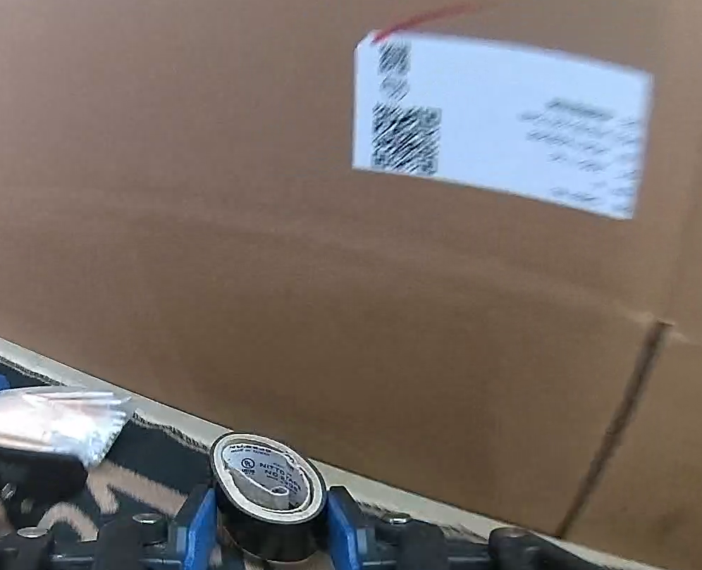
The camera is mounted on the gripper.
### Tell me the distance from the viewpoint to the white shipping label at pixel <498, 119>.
14 cm

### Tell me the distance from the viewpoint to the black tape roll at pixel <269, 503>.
13 cm

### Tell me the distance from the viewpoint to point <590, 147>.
13 cm

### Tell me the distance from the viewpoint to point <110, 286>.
21 cm

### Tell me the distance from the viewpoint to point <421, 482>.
19 cm

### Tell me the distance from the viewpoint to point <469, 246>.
15 cm

